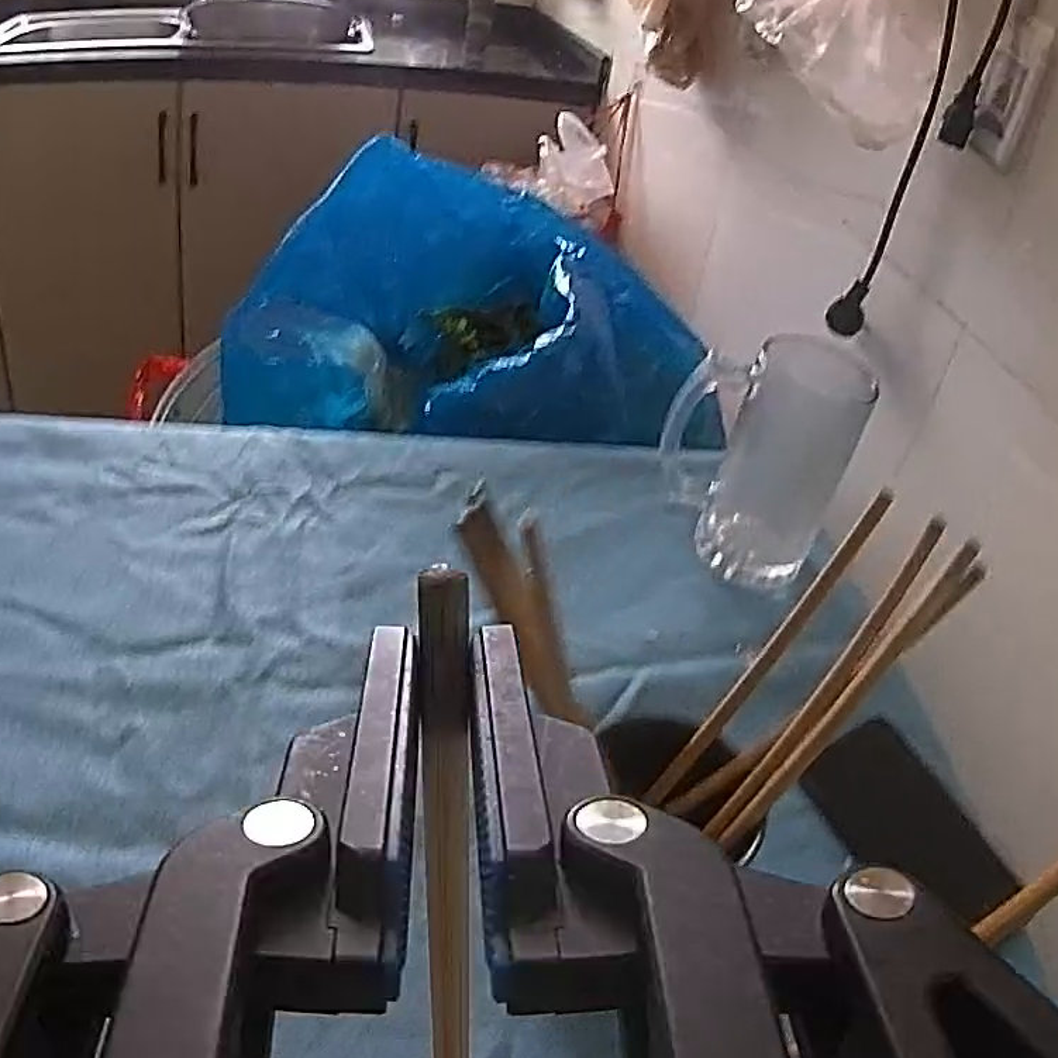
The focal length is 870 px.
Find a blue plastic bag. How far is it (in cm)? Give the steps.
Position in the image: (338, 328)
Edge pixels: (256, 277), (662, 300)
Apparent size = √((662 − 256)² + (300 − 277)²) = 407 px
True size ≈ 39.7 cm
Depth = focal length × true size ÷ apparent size = 870 × 39.7 ÷ 407 = 84.9 cm
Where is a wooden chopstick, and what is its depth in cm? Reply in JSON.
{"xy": [847, 551], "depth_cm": 30.8}
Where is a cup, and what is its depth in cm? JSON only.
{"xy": [800, 397], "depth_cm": 47.7}
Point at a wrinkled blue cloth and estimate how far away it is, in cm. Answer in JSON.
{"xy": [48, 645], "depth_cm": 43.2}
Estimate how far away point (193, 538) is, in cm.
51.8
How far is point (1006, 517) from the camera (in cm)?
54.0
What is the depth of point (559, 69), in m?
1.45
